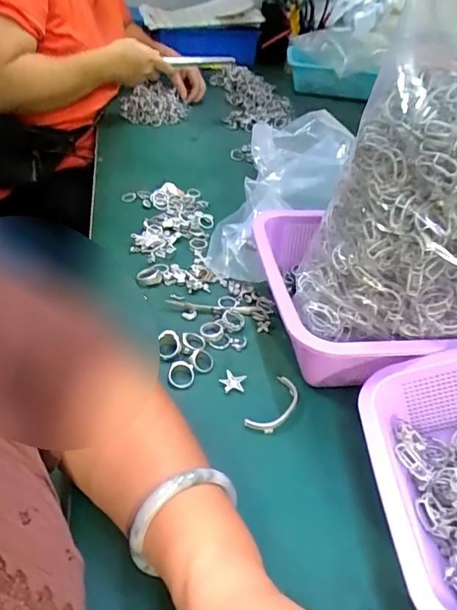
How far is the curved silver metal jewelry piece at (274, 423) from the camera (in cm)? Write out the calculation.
Opposite edges: (290, 380), (252, 430)
Real size ~ 5.4 cm
Size in pixels = sqrt((290 - 252)**2 + (430 - 380)**2) = 63 px
Focal length ~ 470 px
Distance = focal length * real size / size in pixels = 470 * 5.4 / 63 = 40.3 cm
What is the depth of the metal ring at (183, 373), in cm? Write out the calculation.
Opposite edges: (181, 360), (181, 389)
Real size ~ 2.6 cm
Size in pixels = 389 - 360 = 29 px
Distance = focal length * real size / size in pixels = 470 * 2.6 / 29 = 42.1 cm
